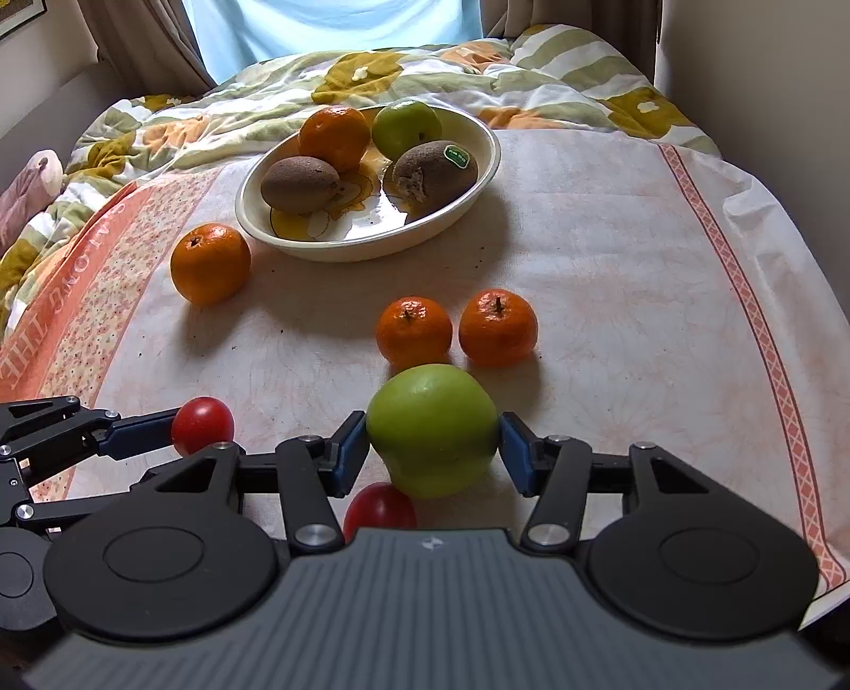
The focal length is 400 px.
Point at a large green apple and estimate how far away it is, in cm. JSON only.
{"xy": [432, 425], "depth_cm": 11.9}
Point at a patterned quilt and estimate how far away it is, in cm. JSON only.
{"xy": [243, 120], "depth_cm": 85.4}
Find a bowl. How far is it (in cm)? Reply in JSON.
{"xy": [367, 221], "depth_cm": 26.9}
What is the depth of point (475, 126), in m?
0.288
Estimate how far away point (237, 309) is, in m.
0.244
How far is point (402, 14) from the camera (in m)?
1.140
